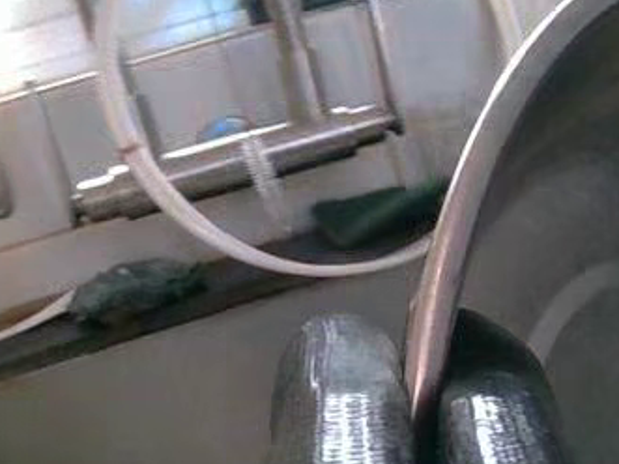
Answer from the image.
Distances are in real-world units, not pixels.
Question: Calculate the distance from point [447, 30] to point [201, 6].
Answer: Approximately 14.6 centimetres.

Question: How far from the camera would you say point [90, 395] is?
Answer: Approximately 41.0 centimetres.

Question: So how far away from us is point [201, 6] in this picture?
Answer: Approximately 45.1 centimetres.

Question: What is the distance between the camera and point [187, 345]?
Answer: Approximately 41.3 centimetres.

Question: At what distance from the camera does point [447, 30] appear?
Answer: Approximately 45.3 centimetres.

Question: Say the depth of point [369, 274].
Answer: Approximately 40.1 centimetres.

Question: Not the pixel distance, the real one: how far is point [90, 395] from point [369, 274]?
Answer: Approximately 16.7 centimetres.

Question: Guess how far point [302, 83] is from the lens.
Answer: Approximately 41.4 centimetres.

